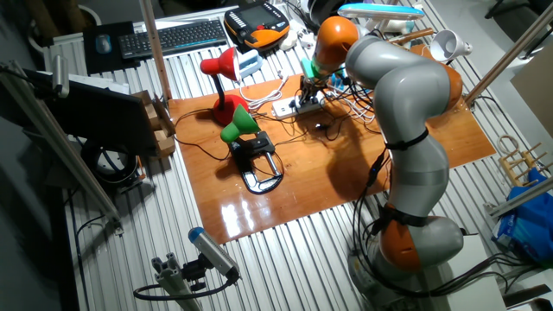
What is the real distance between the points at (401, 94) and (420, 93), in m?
0.042
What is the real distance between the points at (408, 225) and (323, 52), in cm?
59.1
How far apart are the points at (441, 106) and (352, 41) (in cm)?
39.8
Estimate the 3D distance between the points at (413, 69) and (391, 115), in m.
0.118
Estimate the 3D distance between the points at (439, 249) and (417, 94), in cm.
38.0
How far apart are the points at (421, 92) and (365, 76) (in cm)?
20.0
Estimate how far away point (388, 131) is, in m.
0.916
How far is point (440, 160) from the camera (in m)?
0.916
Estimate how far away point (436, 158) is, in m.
0.912
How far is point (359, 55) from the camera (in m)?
1.041
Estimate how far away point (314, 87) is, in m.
1.413
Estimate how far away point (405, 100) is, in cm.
86.7
